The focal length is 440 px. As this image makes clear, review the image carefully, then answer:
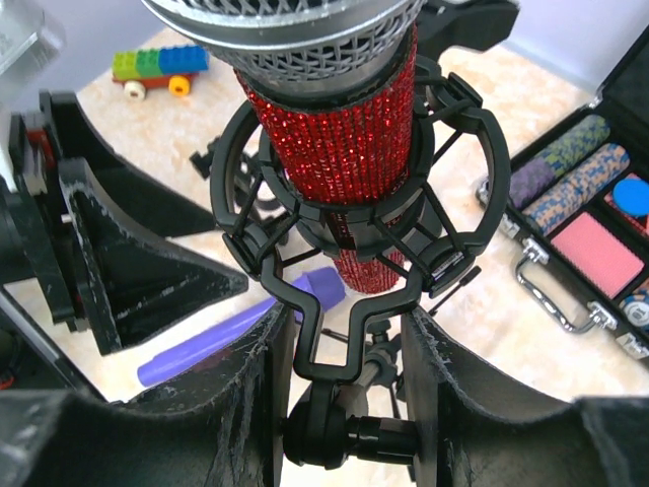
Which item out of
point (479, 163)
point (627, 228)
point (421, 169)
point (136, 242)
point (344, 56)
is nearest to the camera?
point (344, 56)

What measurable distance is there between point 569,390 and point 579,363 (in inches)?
1.25

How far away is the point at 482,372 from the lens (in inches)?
3.28

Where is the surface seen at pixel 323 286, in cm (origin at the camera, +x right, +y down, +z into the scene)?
(0.0, 4.4, 45.4)

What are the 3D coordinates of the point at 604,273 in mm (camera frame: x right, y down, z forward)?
(315, 34, 465)

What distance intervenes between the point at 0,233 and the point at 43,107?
0.243ft

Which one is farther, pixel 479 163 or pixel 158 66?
pixel 158 66

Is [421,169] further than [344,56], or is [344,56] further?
[421,169]

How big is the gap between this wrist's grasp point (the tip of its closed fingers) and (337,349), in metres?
0.347

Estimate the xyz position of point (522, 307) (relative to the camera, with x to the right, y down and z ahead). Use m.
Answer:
(0.226, 0.074, 0.482)

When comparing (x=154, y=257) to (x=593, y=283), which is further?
(x=593, y=283)

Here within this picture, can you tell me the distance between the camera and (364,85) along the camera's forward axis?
8.5 centimetres

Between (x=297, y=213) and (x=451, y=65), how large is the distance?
59.6 cm

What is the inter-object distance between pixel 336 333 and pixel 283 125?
40.9 cm

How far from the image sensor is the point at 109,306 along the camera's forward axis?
0.728 ft

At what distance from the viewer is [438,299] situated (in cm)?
49.5

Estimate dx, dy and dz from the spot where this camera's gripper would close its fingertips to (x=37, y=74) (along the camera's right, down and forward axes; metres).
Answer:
(-0.125, -0.090, 0.038)

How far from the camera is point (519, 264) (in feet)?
1.599

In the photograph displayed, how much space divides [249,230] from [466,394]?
0.274ft

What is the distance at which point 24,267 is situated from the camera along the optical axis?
0.726ft

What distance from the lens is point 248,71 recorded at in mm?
82

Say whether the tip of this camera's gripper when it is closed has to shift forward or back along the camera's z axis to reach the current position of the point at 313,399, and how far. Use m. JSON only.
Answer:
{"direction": "back", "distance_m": 0.037}

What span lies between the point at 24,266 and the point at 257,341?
0.173 meters

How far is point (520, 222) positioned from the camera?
0.482 meters

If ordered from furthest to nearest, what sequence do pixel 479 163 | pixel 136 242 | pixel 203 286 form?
pixel 479 163, pixel 203 286, pixel 136 242

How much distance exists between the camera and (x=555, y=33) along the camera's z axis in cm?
61.0

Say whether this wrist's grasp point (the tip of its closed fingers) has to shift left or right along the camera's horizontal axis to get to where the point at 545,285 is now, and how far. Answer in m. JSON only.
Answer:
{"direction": "right", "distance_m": 0.247}
